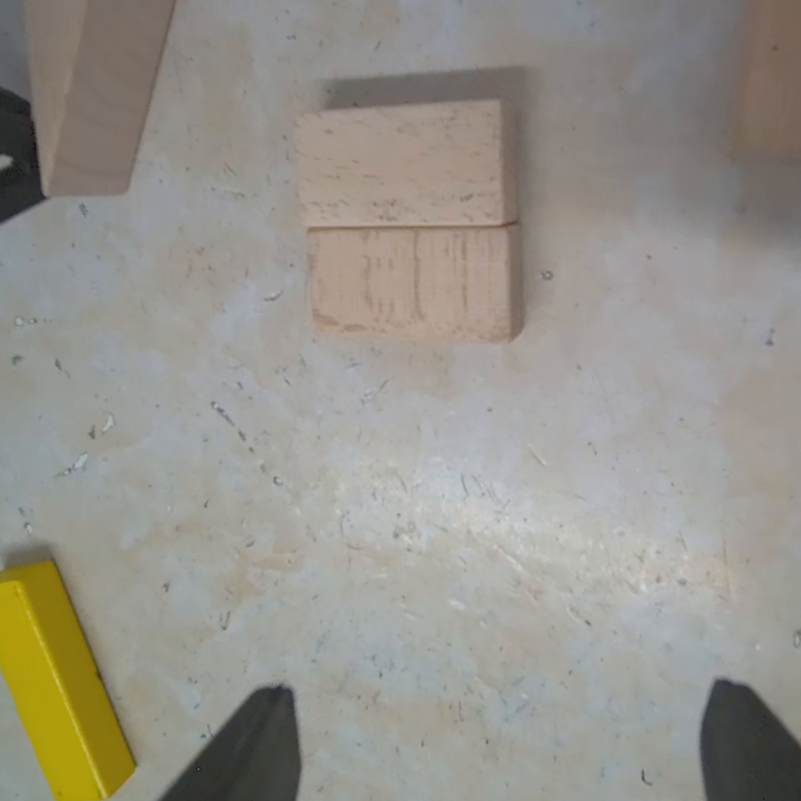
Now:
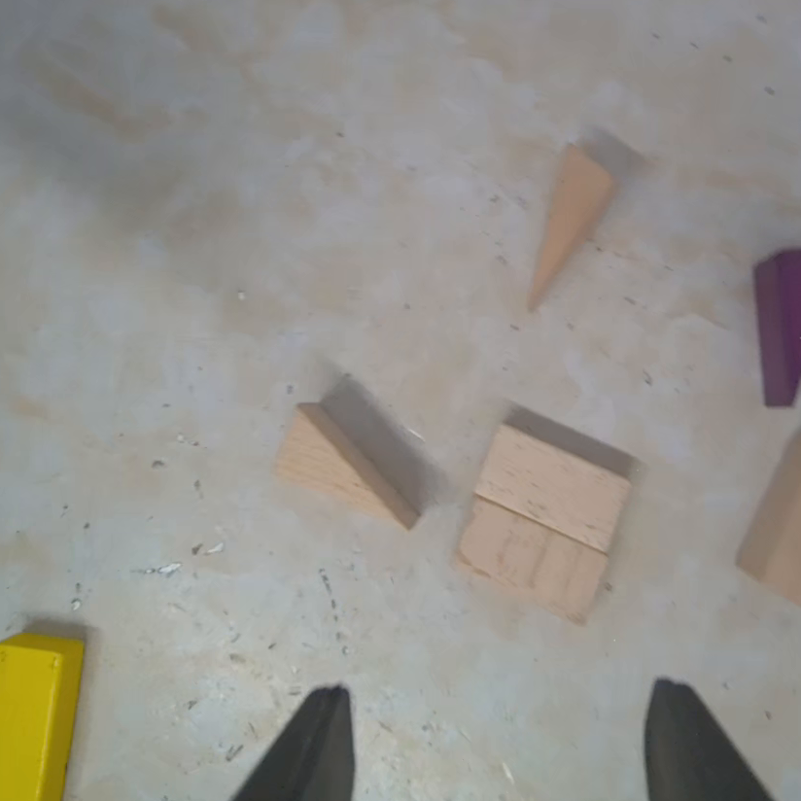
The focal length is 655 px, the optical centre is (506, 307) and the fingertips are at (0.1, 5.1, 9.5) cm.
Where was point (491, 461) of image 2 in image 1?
[304, 172]
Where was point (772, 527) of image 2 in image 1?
[746, 60]
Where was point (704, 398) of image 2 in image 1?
out of view
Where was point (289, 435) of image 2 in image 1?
[108, 263]
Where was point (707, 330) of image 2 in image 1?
out of view
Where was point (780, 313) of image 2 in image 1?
out of view
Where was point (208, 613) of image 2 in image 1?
[135, 493]
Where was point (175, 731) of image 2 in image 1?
[166, 616]
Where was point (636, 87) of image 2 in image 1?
out of view
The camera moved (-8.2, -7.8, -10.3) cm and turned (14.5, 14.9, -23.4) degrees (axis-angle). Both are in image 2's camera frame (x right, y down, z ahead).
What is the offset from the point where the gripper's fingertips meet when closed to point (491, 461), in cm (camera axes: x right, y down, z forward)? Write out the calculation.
Match in image 1: (304, 172)
Lens distortion: small
Corrected for the turn = (304, 172) rotated by (-14.5, -14.9, 23.4) degrees = (158, 220)
Disparity in x = 158 - 491 = -333 px
Pixels from centre = 158 - 506 = -348 px
Depth = (focal length * move right - pixels from centre * move ahead) / disparity = (655 * (-8.2) - (-348) * (-10.3)) / (-333) = (-5371 - 3584.4) / (-333) = -8955.4 / (-333) = 26.9 cm
Right of the camera: about -0.6 cm
Down from the camera: about 5.9 cm
Offset = (right, down, depth) - fingertips = (-0.6, 5.9, 26.9) - (0.1, 5.1, 9.5) = (-0.7, 0.8, 17.4) cm
Would the fingertips close on that exact spot? no
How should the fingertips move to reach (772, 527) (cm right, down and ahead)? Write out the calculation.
Match in image 1: (746, 60)
Lens distortion: small, but non-square pixels can throw off triangulation
Depth by eye: about 25.7 cm
Right of the camera: about 10.4 cm
Down from the camera: about 8.0 cm
Offset = (right, down, depth) - fingertips = (10.4, 8.0, 25.7) - (0.1, 5.1, 9.5) = (10.3, 2.9, 16.2) cm
Would the fingertips close on that exact spot? no
